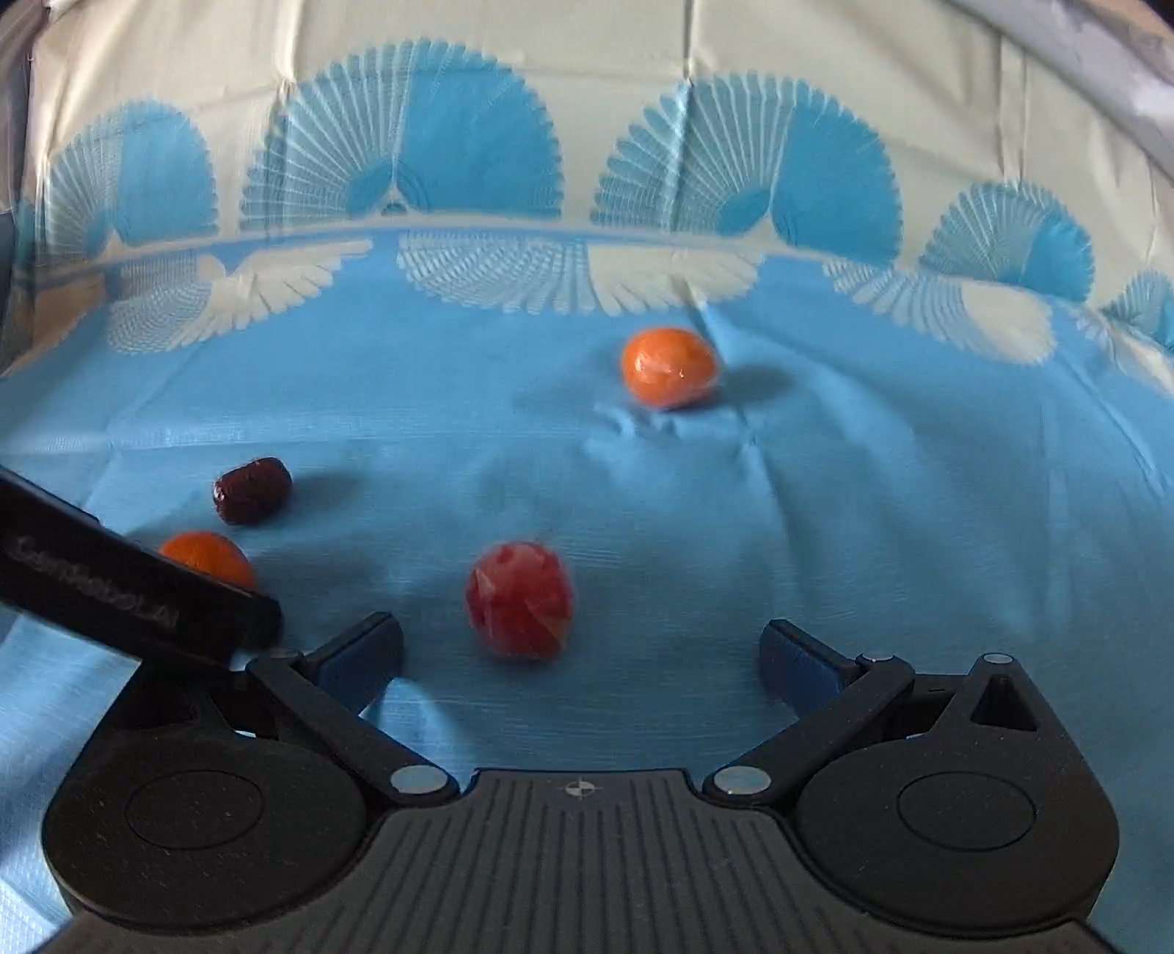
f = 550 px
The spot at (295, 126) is 0.113 m above the table.
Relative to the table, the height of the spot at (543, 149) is 0.068 m.
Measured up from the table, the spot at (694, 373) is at 0.018 m.
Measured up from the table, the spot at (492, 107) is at 0.102 m.
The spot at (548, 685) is 0.000 m above the table.
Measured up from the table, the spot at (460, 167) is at 0.057 m.
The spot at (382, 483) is 0.000 m above the table.
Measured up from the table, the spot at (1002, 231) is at 0.058 m.
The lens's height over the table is 0.125 m.
